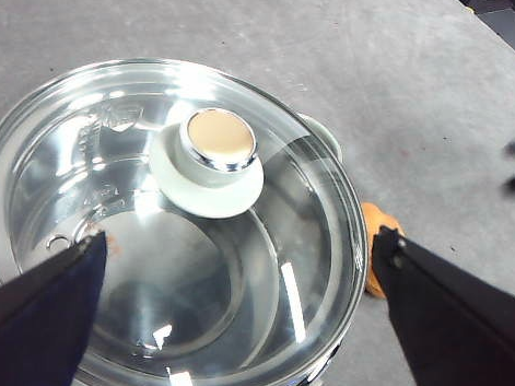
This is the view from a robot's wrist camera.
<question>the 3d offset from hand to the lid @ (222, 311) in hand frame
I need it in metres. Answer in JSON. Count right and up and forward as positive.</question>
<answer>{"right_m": -0.014, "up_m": -0.181, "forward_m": 0.197}</answer>
